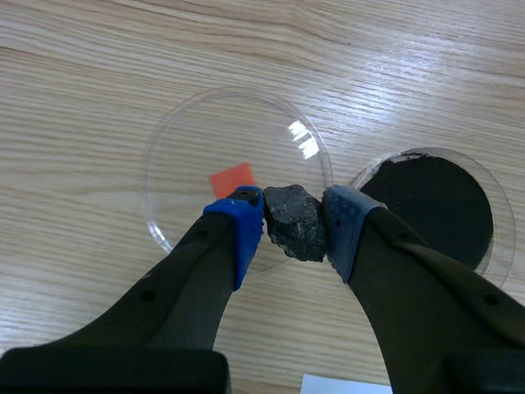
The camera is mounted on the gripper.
> In the real world, how wide is the small dark mineral located at (292, 213), in millimeters? Return JSON.
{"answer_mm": 24}
> Which is farther out, the petri dish located at (223, 129) or the small dark mineral located at (292, 213)? Return JSON.
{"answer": "petri dish"}
> How much distance lies between the petri dish located at (223, 129) and the small dark mineral located at (292, 213), point to point, in millimeters? Return JSON.
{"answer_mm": 61}
